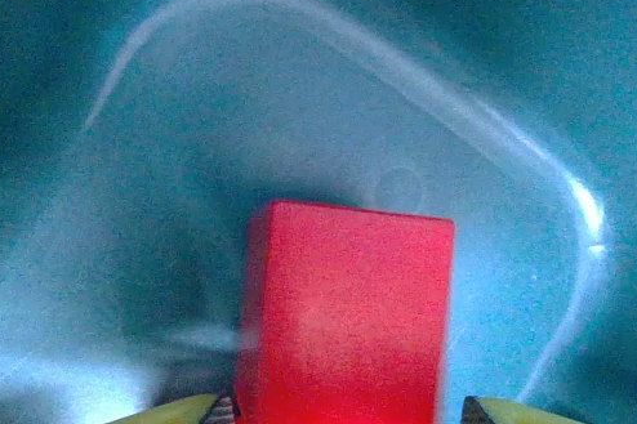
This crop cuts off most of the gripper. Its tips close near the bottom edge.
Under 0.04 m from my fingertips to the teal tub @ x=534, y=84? No.
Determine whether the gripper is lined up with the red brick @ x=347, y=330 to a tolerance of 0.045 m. Yes.
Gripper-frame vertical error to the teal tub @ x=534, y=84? Up 0.053 m.
